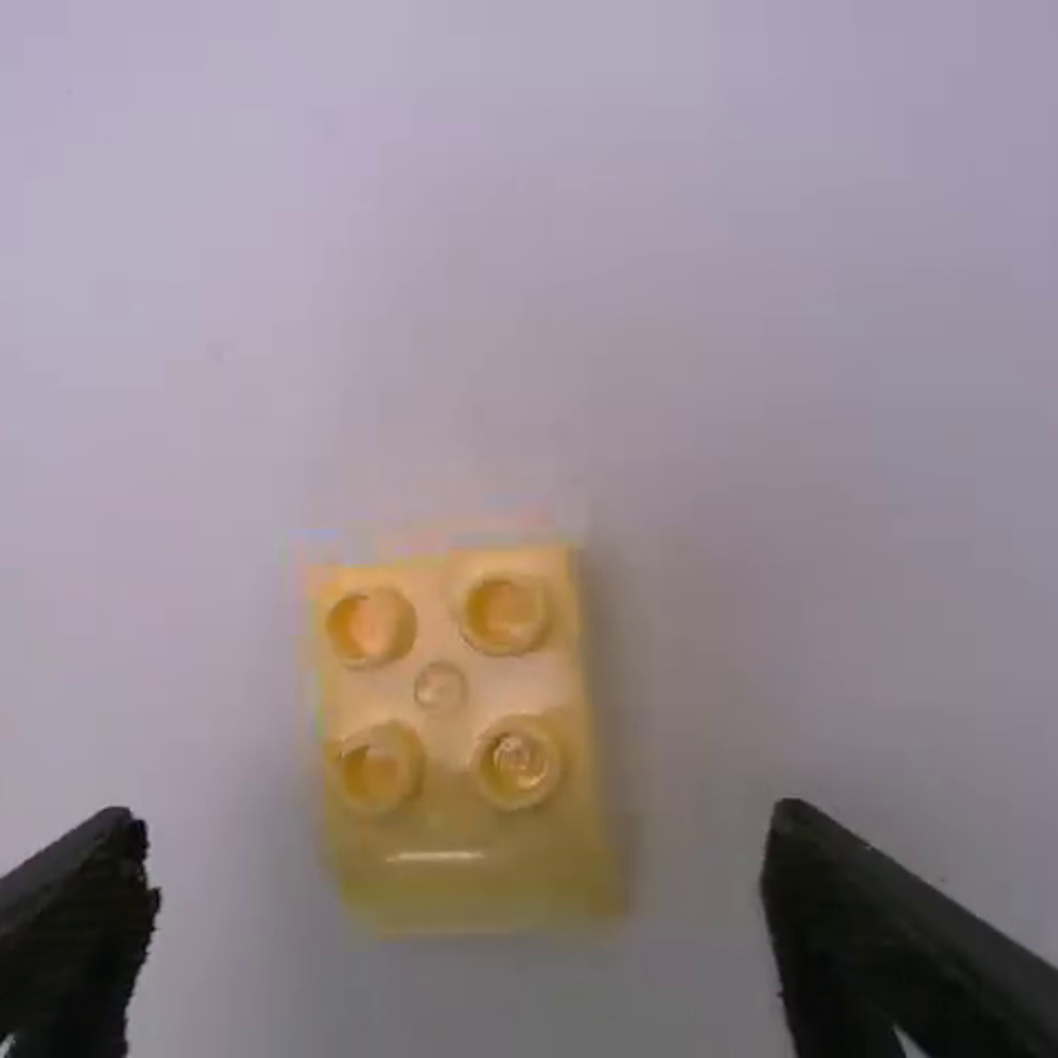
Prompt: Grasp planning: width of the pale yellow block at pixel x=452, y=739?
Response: Approx. 0.030 metres

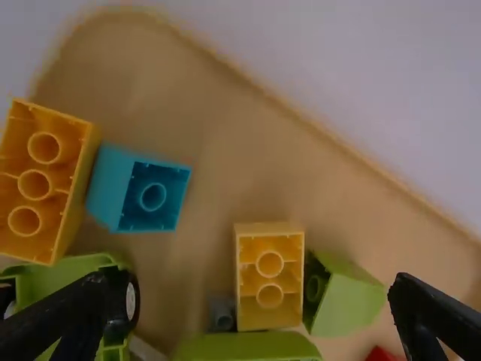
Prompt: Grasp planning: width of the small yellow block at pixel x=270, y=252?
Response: Approx. 0.032 metres

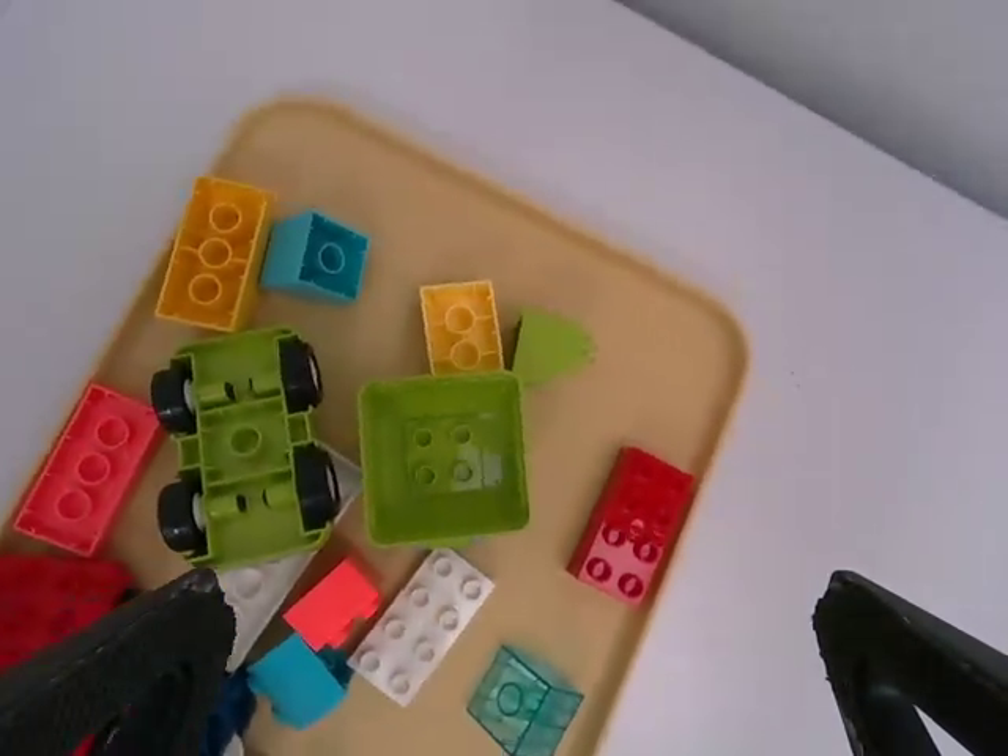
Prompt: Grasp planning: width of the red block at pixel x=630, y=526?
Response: Approx. 0.041 metres

